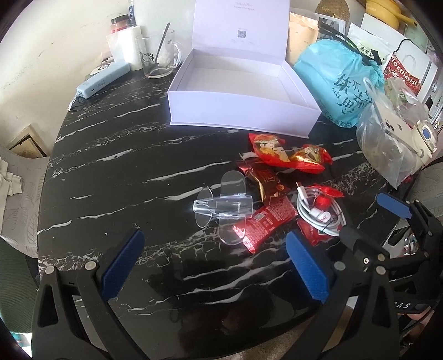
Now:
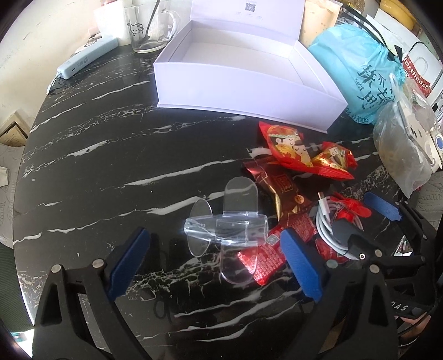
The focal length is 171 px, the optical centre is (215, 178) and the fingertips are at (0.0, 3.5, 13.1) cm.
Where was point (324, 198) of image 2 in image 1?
[301, 186]
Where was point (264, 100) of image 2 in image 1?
[252, 116]
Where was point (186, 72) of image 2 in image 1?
[192, 98]
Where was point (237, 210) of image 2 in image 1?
[230, 193]
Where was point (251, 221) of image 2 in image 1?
[242, 202]
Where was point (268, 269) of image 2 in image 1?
[257, 238]
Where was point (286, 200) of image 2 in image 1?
[268, 187]
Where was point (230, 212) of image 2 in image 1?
[225, 194]
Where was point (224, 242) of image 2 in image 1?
[222, 215]
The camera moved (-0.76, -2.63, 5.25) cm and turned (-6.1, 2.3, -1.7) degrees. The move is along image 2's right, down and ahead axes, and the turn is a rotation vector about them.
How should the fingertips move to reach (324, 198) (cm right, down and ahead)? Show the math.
Same point in image 1: (301, 186)
Lens distortion: too large to triangulate
Depth by eye ≈ 13.8 cm
Right of the camera ≈ 10.3 cm
Down from the camera ≈ 2.0 cm
Offset = (right, down, depth) - fingertips = (10.3, 2.0, 13.8) - (0.0, 3.5, 13.1) = (10.3, -1.5, 0.7) cm
Between the fingers? no
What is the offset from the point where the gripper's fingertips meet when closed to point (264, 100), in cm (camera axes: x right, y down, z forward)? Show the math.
Same point in image 1: (252, 116)
Lens distortion: too large to triangulate
Depth by eye ≈ 16.5 cm
Right of the camera ≈ 5.3 cm
Down from the camera ≈ -8.3 cm
Offset = (right, down, depth) - fingertips = (5.3, -8.3, 16.5) - (0.0, 3.5, 13.1) = (5.3, -11.8, 3.4) cm
Between the fingers? no
